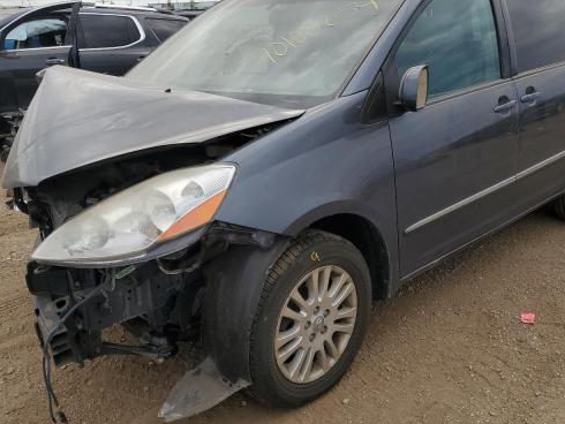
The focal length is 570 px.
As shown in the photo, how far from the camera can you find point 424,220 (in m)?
2.84

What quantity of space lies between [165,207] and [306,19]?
147 centimetres

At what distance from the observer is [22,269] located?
3.98 m

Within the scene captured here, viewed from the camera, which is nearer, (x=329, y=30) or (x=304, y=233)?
(x=304, y=233)

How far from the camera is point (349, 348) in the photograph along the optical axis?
2.64 meters

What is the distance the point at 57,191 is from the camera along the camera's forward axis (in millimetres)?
2324

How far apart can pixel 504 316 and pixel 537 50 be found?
170cm

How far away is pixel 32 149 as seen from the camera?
2378 millimetres

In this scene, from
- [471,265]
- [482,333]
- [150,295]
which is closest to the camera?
[150,295]

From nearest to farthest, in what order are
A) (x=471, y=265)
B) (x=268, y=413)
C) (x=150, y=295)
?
(x=150, y=295) < (x=268, y=413) < (x=471, y=265)

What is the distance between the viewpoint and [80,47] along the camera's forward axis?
737 cm

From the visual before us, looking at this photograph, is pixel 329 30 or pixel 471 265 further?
pixel 471 265

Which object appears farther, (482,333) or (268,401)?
(482,333)

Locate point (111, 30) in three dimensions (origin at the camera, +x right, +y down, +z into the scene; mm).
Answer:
(-2245, -2385, 7608)

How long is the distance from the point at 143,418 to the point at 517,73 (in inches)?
109

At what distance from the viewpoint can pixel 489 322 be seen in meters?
3.18

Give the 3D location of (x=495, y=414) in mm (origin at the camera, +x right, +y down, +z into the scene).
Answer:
(919, 874, 2456)

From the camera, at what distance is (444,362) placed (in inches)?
112

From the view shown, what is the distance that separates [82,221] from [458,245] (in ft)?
6.58

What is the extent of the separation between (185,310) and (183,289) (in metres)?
0.10

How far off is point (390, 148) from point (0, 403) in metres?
2.11

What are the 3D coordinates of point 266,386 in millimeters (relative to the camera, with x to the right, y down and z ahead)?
(-62, 706, 2335)

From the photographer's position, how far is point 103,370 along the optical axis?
2.87 m
